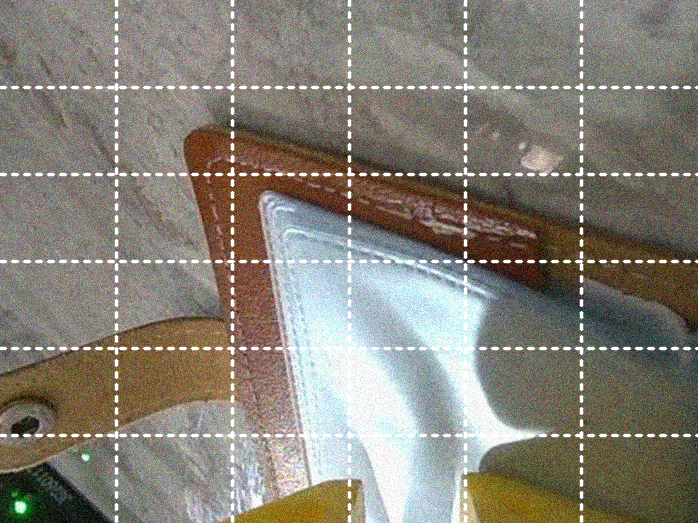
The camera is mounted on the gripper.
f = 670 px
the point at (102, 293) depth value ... 16.9 cm
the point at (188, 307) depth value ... 14.0 cm
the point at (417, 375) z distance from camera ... 8.7 cm
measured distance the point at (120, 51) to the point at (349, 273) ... 5.6 cm
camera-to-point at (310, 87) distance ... 8.4 cm
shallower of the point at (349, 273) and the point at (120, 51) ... the point at (349, 273)
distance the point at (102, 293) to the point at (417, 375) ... 10.8 cm
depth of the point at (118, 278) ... 15.8 cm
